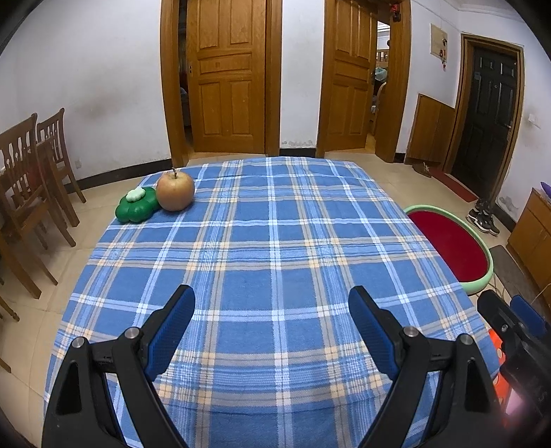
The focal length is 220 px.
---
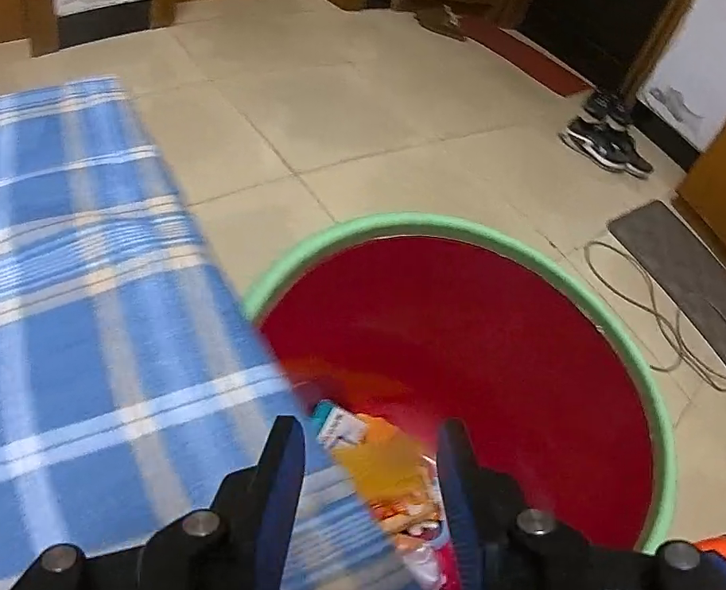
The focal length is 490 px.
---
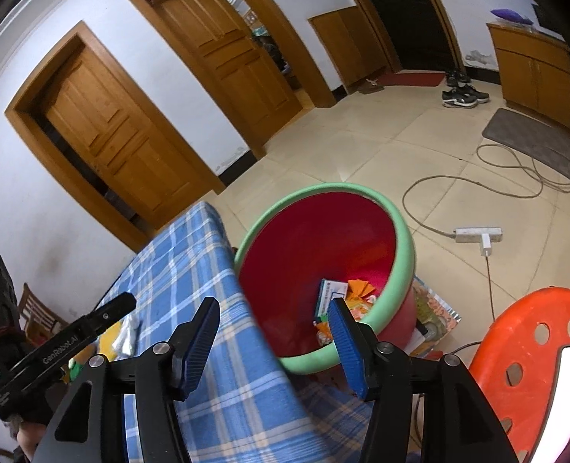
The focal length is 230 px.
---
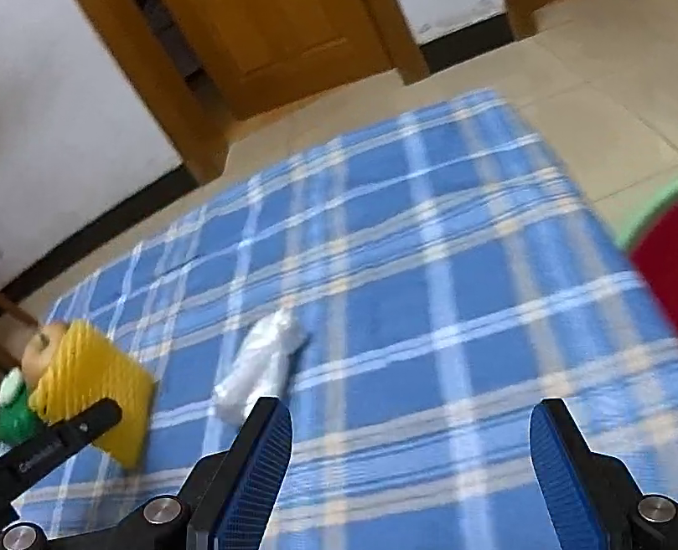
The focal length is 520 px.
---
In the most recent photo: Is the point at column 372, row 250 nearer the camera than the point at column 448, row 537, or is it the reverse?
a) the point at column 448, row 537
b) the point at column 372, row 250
a
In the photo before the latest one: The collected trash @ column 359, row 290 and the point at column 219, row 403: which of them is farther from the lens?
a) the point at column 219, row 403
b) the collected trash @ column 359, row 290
b
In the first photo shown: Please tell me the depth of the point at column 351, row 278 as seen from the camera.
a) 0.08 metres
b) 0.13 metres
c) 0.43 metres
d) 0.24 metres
d
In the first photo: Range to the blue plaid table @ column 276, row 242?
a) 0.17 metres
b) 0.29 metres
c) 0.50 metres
b
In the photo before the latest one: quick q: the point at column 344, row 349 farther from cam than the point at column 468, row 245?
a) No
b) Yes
a
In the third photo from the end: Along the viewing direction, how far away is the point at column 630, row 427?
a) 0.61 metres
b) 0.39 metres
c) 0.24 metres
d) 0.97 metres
c
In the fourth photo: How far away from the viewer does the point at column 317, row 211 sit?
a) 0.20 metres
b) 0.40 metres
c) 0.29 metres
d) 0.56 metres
b
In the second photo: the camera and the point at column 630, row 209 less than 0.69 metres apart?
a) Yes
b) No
b
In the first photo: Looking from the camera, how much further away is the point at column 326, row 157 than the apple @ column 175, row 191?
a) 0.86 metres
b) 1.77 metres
b
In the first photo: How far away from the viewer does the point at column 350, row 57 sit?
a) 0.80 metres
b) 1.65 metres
b
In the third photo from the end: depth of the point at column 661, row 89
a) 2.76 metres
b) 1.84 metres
b
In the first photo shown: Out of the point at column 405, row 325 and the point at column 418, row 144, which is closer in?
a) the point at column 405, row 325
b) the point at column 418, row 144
a
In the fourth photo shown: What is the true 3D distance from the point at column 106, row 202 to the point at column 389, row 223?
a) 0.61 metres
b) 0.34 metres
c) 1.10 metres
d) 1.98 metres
d
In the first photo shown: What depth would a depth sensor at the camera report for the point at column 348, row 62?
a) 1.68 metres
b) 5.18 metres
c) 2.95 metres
a
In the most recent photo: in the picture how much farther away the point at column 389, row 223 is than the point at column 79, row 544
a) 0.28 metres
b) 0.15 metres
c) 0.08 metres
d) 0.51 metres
a
